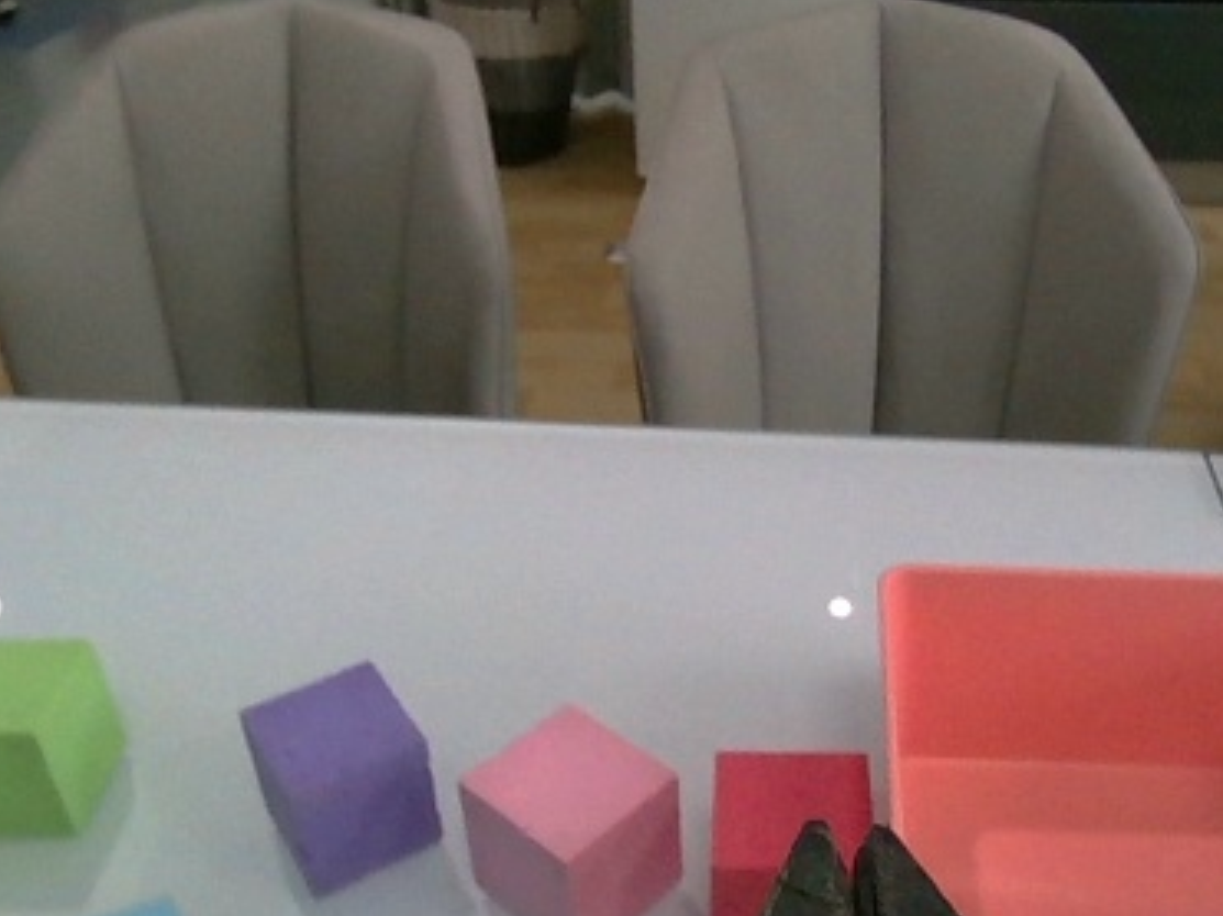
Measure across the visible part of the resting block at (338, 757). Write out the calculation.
Real size: about 8.0 cm
Opposite edges: (307, 688), (388, 865)
Apparent size = sqrt((388 - 307)^2 + (865 - 688)^2) = 195 px
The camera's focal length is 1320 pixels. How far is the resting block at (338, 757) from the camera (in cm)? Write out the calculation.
Depth = focal length * real size / apparent size = 1320 * 8.0 / 195 = 54.2 cm
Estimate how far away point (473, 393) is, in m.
1.100
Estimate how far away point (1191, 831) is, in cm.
56.5
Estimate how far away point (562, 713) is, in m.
0.530
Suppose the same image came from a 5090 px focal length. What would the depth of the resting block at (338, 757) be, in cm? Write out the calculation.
Depth = focal length * real size / apparent size = 5090 * 8.0 / 195 = 208.8 cm
